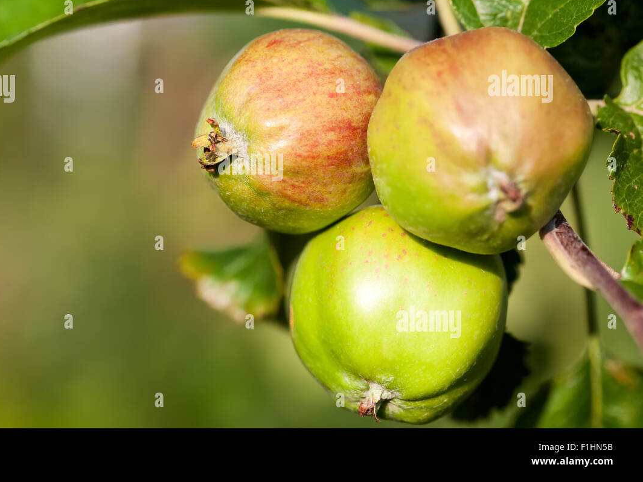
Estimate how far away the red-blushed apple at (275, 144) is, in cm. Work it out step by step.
Opposite edges: (290, 28), (290, 234)
Actual size: about 4.8 cm
Apparent size = 234 - 28 = 206 px
Focal length: about 2000 px
Depth = focal length * actual size / apparent size = 2000 * 4.8 / 206 = 46.6 cm
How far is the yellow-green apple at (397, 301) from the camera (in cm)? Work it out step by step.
Opposite edges: (288, 312), (507, 312)
Actual size: about 5.0 cm
Apparent size = 507 - 288 = 219 px
Depth = focal length * actual size / apparent size = 2000 * 5.0 / 219 = 45.7 cm
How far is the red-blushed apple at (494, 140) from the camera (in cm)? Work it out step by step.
Opposite edges: (479, 28), (479, 254)
Actual size: about 5.0 cm
Apparent size = 254 - 28 = 226 px
Depth = focal length * actual size / apparent size = 2000 * 5.0 / 226 = 44.2 cm
